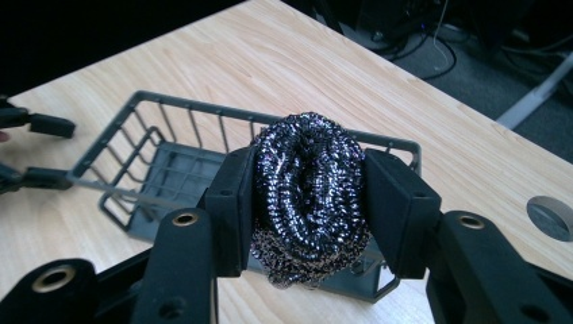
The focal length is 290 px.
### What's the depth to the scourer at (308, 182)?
9.9 cm

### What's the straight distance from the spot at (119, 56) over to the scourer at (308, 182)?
45.9 cm

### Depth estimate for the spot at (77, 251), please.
26.7 cm

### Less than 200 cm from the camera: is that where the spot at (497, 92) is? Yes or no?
Yes

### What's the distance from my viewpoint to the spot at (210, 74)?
41.5 cm

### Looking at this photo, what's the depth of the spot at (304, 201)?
9.5 cm

